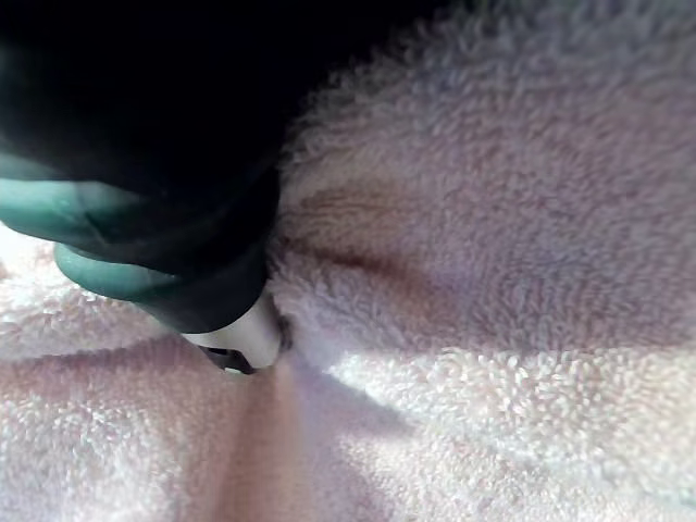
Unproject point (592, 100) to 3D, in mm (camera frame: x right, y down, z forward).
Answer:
(56, -38, 71)

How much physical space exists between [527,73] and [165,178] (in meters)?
0.077

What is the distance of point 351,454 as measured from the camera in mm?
102

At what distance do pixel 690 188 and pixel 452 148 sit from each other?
60 mm

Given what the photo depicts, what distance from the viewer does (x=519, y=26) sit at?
0.206ft

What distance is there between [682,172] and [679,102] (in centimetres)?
1.9

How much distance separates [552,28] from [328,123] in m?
0.048

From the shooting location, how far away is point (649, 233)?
3.44 inches

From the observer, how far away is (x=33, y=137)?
0.050m

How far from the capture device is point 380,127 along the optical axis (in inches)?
3.09

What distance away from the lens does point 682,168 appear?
3.03 inches

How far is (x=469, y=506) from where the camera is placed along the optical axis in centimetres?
9.1

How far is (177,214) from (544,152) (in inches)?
3.42

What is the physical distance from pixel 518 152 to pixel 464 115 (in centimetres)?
1.7

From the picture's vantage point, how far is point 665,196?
3.26 inches

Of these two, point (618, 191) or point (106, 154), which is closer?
point (106, 154)

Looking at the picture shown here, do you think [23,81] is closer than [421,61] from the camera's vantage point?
Yes

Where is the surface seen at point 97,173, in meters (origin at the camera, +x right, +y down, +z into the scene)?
(-0.042, -0.017, 0.057)

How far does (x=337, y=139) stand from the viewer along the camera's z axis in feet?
0.258

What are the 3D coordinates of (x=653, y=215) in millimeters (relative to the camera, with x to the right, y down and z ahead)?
(84, -15, 86)
